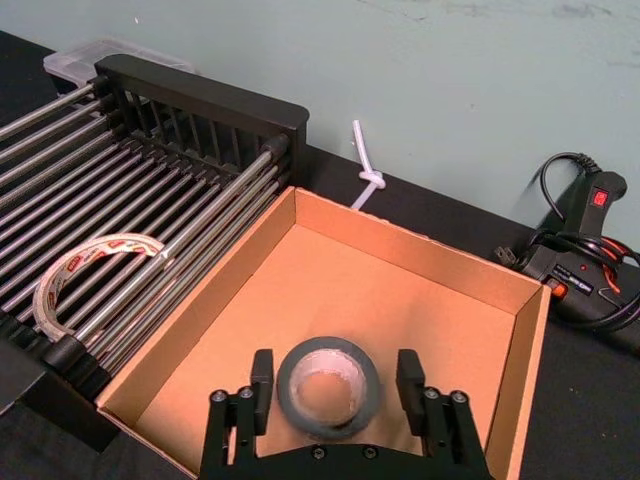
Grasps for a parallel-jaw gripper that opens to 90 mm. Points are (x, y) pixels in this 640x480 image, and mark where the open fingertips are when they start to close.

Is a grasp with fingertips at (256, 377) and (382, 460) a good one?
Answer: Yes

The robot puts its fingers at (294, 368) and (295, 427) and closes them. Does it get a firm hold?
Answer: No

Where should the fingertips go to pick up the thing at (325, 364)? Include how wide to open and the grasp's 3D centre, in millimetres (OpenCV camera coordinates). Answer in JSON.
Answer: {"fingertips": [[259, 390], [393, 400]], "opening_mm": 80, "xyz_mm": [2, 90, 236]}

